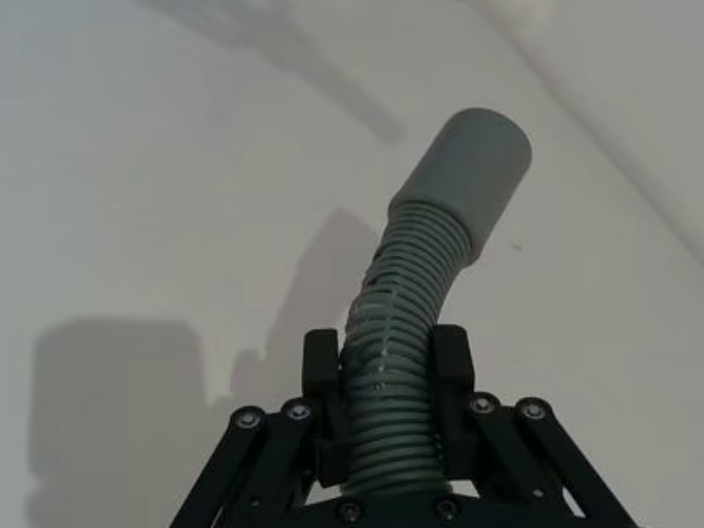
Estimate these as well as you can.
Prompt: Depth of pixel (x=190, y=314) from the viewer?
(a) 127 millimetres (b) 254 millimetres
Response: (b) 254 millimetres

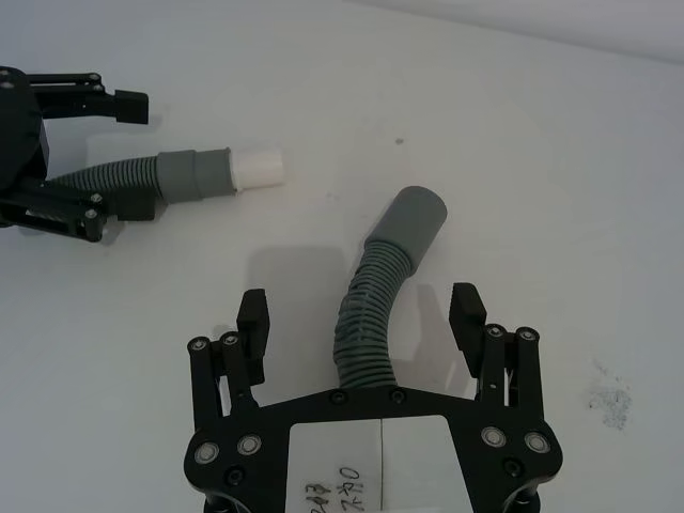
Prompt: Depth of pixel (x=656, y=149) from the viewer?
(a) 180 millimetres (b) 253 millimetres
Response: (b) 253 millimetres

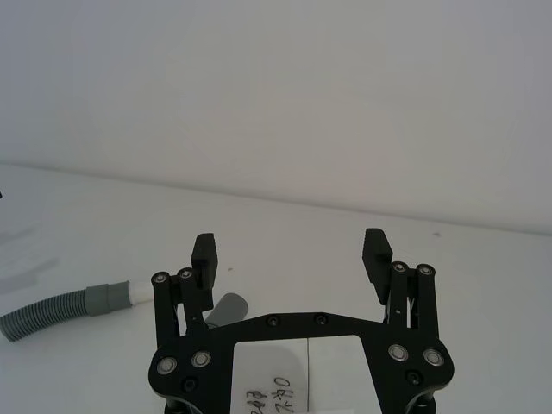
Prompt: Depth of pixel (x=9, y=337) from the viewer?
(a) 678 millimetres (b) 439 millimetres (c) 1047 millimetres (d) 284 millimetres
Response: (d) 284 millimetres

